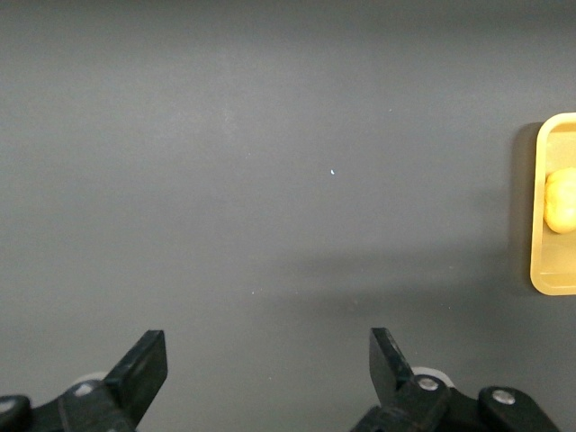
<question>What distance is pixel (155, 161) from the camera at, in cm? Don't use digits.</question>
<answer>Fifty-one centimetres.</answer>
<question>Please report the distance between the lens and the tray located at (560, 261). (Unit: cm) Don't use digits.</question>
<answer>Fifty-three centimetres.</answer>
